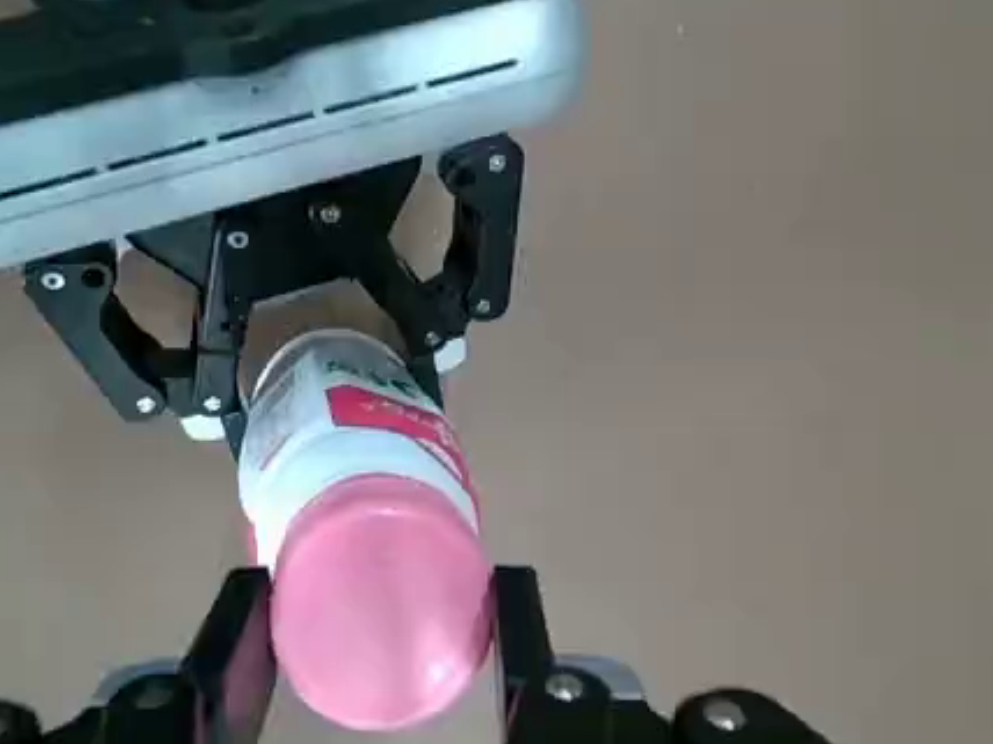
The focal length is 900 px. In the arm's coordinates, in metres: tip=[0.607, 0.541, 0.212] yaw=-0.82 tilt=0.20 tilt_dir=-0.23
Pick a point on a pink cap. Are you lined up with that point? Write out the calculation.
Pink cap: pixel (370, 596)
Where the gripper would land: (387, 603)
Error right in the picture ≈ -0.004 m
Error up in the picture ≈ 0.006 m
Picture right, in the arm's axes = (cos(yaw), sin(yaw)) = (cos(-0.82), sin(-0.82)) = (0.682, -0.731)
Picture up, in the arm's axes = (-sin(yaw), cos(yaw)) = (0.731, 0.682)
Move = error right * picture right + error up * picture up = -0.004 * (0.682, -0.731) + 0.006 * (0.731, 0.682) = (0.002, 0.007) m
Target = tip + move = (0.607, 0.541) + (0.002, 0.007) = (0.609, 0.548) m
Length of the move = sqrt(0.002^2 + 0.007^2) = 0.007 m
Lined up (within 0.02 m)? 0.007 < 0.02, so yes
